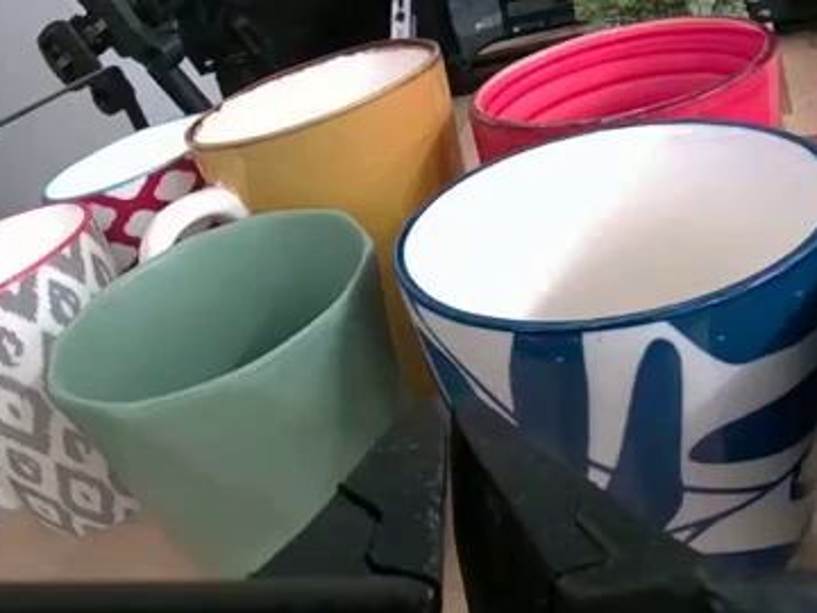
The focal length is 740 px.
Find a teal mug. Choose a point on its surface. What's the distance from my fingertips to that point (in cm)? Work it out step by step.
Where the fingertips would meet: at (451, 426), depth ≈ 10.9 cm
Teal mug: at (241, 378), depth ≈ 15.0 cm
Ahead = object depth − fingertip depth = 15.0 − 10.9 = 4.1 cm
Right of the fingertips ≈ -3.9 cm
Down from the fingertips ≈ -0.3 cm
Distance = √(ahead² + right² + down²) = √(4.1² + (-3.9)² + (-0.3)²) = 5.7 cm
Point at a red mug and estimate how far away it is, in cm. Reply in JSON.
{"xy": [670, 69], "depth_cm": 24.2}
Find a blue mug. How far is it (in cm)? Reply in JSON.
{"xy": [620, 264], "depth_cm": 18.1}
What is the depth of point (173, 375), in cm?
21.9
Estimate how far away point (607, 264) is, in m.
0.182
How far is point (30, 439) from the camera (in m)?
0.238
